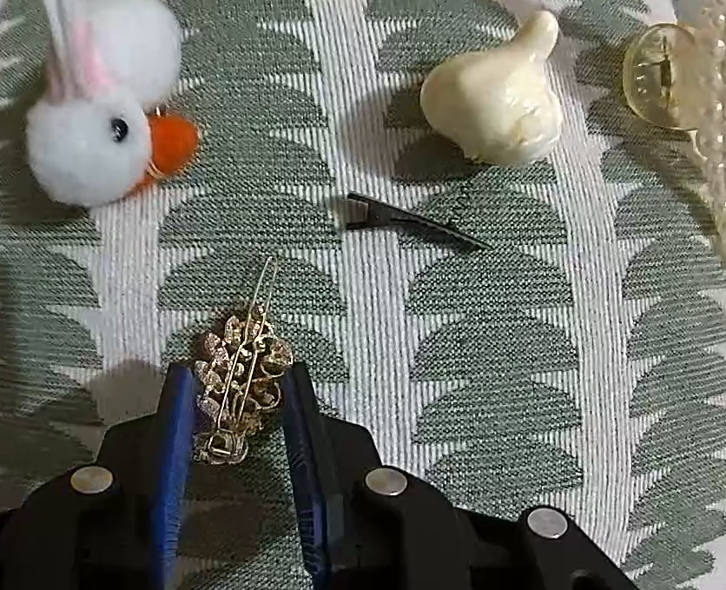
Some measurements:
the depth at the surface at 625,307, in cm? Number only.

14.3

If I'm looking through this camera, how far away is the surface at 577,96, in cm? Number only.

14.9

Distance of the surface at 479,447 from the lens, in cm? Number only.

13.5

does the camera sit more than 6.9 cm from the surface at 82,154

Yes.

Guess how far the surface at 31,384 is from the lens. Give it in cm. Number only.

12.6

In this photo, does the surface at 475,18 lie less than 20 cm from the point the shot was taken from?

Yes.

